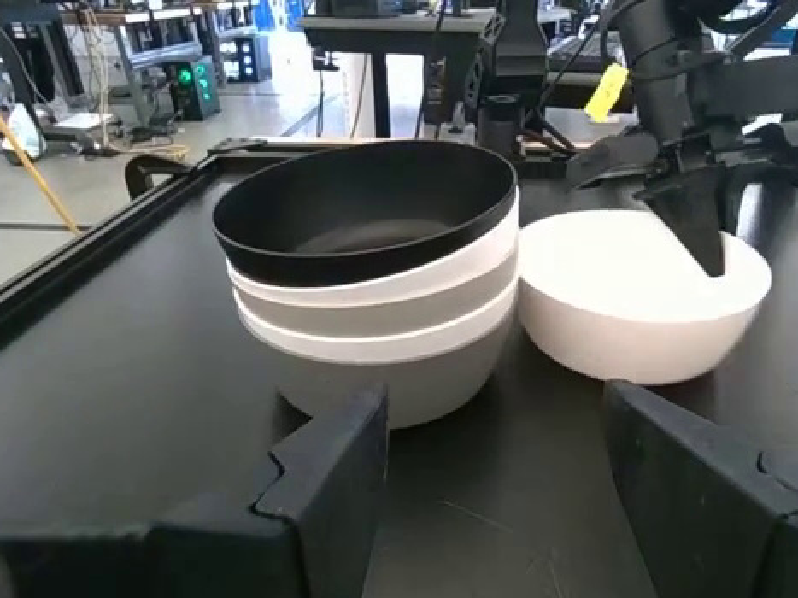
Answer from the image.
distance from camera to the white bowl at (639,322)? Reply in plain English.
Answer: The distance from the camera to the white bowl at (639,322) is 28.9 centimetres.
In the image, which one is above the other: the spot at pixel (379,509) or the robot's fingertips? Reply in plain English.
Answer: In the image, the robot's fingertips are above the spot at pixel (379,509).
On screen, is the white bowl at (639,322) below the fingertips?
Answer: No.
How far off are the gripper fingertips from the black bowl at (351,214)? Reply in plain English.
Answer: The distance separating the black bowl at (351,214) from the fingertips is 30.7 centimetres.
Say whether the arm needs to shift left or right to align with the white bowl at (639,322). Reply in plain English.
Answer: From the hand's current position, the white bowl at (639,322) is to the right.
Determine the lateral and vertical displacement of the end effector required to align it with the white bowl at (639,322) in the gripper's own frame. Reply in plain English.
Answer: The sideways and vertical offset from the gripper's axis to the white bowl at (639,322) is 8.9 centimetres right and 4.8 centimetres down.
